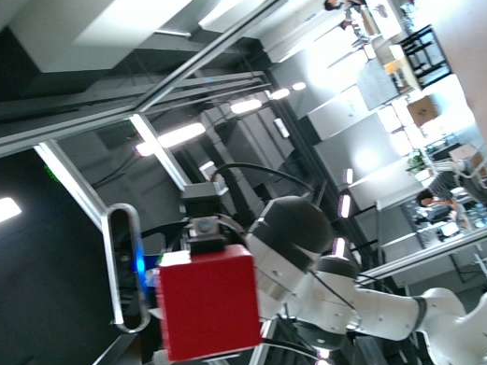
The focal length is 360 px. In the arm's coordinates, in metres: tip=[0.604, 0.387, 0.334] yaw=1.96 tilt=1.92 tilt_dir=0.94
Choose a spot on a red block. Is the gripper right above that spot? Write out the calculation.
Red block: at (208, 301)
Going straight down, the gripper lands: right of the picture
Error right in the picture ≈ 0.061 m (measured parallel to the ground, though from here the point appears left of the landing spot)
Error up in the picture ≈ -0.091 m
Picture right, in the arm's axes = (cos(yaw), sin(yaw)) = (cos(1.96), sin(1.96)) = (-0.379, 0.925)
Picture up, in the arm's axes = (-sin(yaw), cos(yaw)) = (-0.925, -0.379)
Move = error right × picture right + error up × picture up = 0.061 × (-0.379, 0.925) + (-0.091) × (-0.925, -0.379) = (0.061, 0.091) m
Target = tip + move = (0.604, 0.387) + (0.061, 0.091) = (0.665, 0.478) m
Distance to move = √(0.061² + 0.091²) = 0.110 m
Lined up (within 0.02 m)? 0.110 ≥ 0.02, so no
